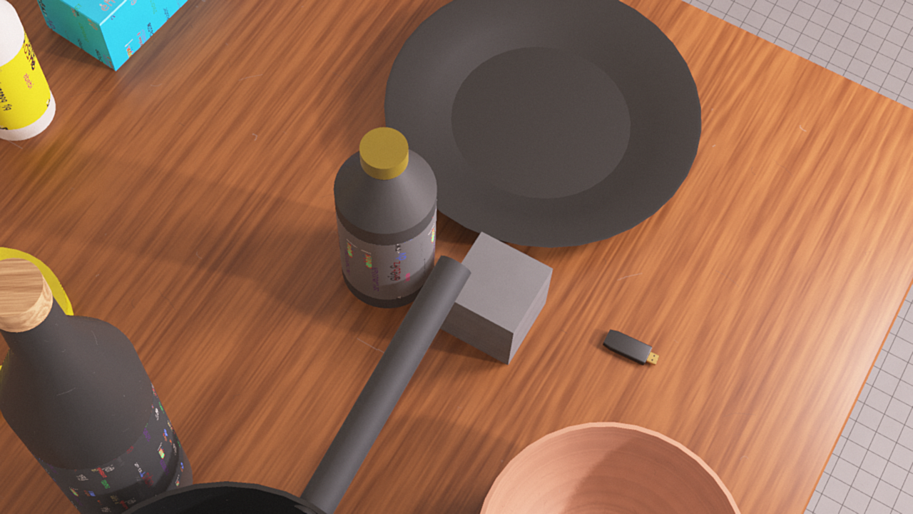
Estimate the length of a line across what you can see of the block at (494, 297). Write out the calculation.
Real size ≈ 7.4 cm
Edges: (470, 344), (519, 252)
Size in pixels = √((519 - 470)² + (344 - 252)²) = 104 px
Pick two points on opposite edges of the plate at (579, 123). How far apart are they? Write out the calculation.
Real size ≈ 23.7 cm
Edges: (386, 123), (700, 123)
Size in pixels = 700 - 386 = 314 px
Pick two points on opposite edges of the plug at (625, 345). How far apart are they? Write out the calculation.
Real size ≈ 3.8 cm
Edges: (606, 337), (656, 360)
Size in pixels = √((656 - 606)² + (360 - 337)²) = 55 px
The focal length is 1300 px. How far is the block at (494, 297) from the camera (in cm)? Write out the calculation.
Depth = focal length × real size / size in pixels = 1300 × 7.4 / 104 = 92.5 cm
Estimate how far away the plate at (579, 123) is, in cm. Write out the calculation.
Depth = focal length × real size / size in pixels = 1300 × 23.7 / 314 = 98.1 cm
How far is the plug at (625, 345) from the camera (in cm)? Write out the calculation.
Depth = focal length × real size / size in pixels = 1300 × 3.8 / 55 = 89.8 cm
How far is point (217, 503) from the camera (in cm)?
76.9
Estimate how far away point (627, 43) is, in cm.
101.9
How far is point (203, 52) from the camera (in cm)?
102.0
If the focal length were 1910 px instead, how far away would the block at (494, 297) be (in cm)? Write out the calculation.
Depth = focal length × real size / size in pixels = 1910 × 7.4 / 104 = 135.9 cm
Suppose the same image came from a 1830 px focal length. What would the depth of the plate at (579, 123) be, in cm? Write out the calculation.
Depth = focal length × real size / size in pixels = 1830 × 23.7 / 314 = 138.1 cm
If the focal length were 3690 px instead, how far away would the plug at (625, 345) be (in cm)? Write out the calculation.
Depth = focal length × real size / size in pixels = 3690 × 3.8 / 55 = 254.9 cm
